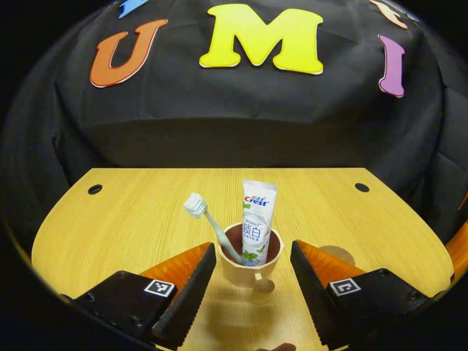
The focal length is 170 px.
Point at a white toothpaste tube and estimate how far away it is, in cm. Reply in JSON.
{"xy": [259, 230], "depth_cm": 14.8}
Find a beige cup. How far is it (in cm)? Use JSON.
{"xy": [244, 276], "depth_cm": 15.1}
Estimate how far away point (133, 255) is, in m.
0.190
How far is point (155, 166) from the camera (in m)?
0.437
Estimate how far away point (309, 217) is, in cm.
31.5
